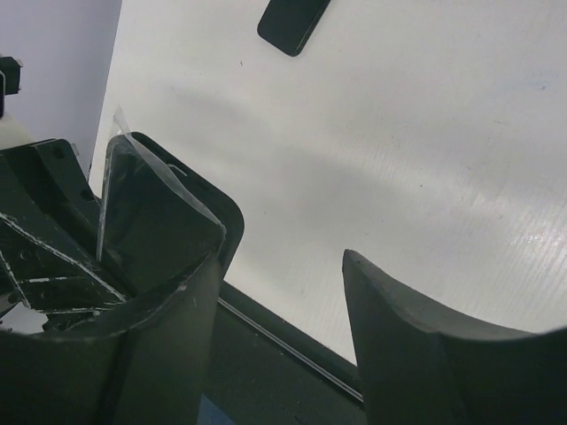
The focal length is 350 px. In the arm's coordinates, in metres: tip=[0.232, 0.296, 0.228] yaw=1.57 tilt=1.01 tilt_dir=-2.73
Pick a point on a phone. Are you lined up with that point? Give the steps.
Phone: pixel (286, 26)
Where the gripper would land if lowered straight down: (404, 235)
Gap right in the picture ≈ -0.122 m
Gap up in the picture ≈ 0.233 m
Picture right, in the arm's axes = (cos(yaw), sin(yaw)) = (cos(1.57), sin(1.57)) = (0.001, 1.000)
Picture up, in the arm's axes = (-sin(yaw), cos(yaw)) = (-1.000, 0.001)
Move = gap right × picture right + gap up × picture up = -0.122 × (0.001, 1.000) + 0.233 × (-1.000, 0.001) = (-0.233, -0.122) m
Goal = tip + move = (0.232, 0.296) + (-0.233, -0.122) = (-0.001, 0.174) m
Distance to move = √((-0.233)² + (-0.122)²) = 0.263 m
Lined up (within 0.02 m)? 0.263 ≥ 0.02, so no
